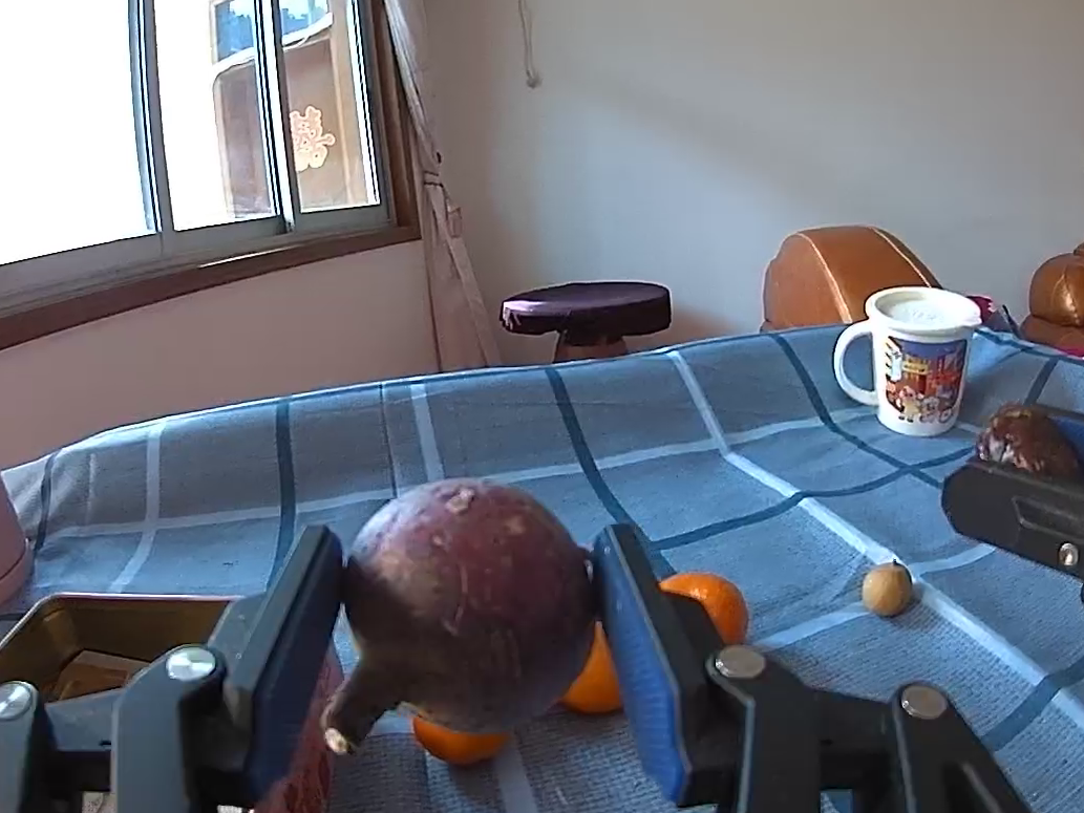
**Question:** Dragging a cursor across the photo from the right edge to the left edge, which would it pass first, the large purple-skinned fruit at 470,600 or the mug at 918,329?
A. the large purple-skinned fruit
B. the mug
**Answer:** B. the mug

**Question:** Suppose both were swapped for identical balls at the same spots. Which ball would appear tinier, the mug or the large purple-skinned fruit at 470,600?
A. the large purple-skinned fruit
B. the mug
**Answer:** B. the mug

**Question:** If I want a cropped picture showing the mug without the large purple-skinned fruit at 470,600, should I cut from the right or left side?
A. left
B. right
**Answer:** A. left

**Question:** Comparing closeness to the camera, which of these claims is a mistake: the large purple-skinned fruit at 470,600 is nearer or the mug is nearer?
A. the mug is nearer
B. the large purple-skinned fruit is nearer
**Answer:** A. the mug is nearer

